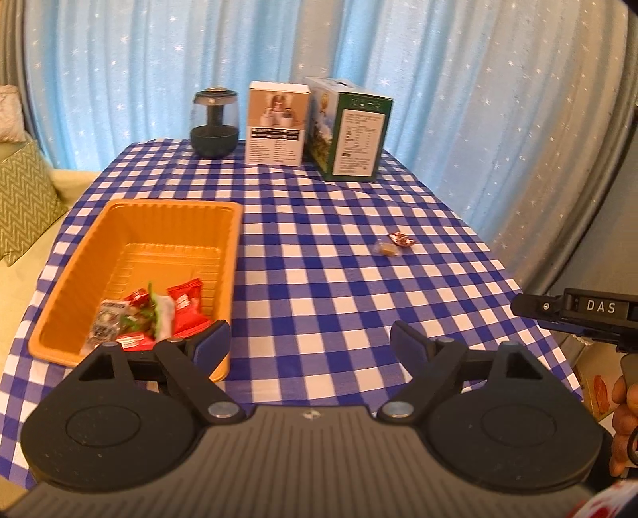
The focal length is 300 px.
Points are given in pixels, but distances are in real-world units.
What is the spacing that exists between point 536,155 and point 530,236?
0.367 m

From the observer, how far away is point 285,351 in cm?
31.9

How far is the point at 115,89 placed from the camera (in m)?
0.796

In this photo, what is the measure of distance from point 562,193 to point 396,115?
796 mm

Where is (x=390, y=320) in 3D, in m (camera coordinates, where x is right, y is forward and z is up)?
(0.105, 0.373, -0.090)

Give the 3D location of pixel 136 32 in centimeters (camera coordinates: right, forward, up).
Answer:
(-59.8, 67.1, 75.4)

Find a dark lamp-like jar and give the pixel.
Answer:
[214, 121]

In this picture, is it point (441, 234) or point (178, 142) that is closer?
point (441, 234)

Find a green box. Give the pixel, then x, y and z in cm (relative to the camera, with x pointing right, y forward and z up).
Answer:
(351, 132), at (8.5, 58.3, 25.1)

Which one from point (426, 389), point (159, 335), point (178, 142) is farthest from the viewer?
point (178, 142)

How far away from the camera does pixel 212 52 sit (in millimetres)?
744

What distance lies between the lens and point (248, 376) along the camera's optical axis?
0.287 metres

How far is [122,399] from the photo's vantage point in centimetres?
5.5

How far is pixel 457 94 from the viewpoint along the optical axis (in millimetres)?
779

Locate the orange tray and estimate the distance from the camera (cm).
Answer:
(80,279), 28.1 cm

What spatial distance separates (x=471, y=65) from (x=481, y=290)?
74.2 centimetres

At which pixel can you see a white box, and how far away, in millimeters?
(278, 123), 623 millimeters

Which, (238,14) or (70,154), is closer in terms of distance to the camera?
(238,14)

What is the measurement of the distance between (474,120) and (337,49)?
19.86 inches

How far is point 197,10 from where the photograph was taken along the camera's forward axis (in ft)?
2.122

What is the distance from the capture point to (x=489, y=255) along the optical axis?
52.3cm
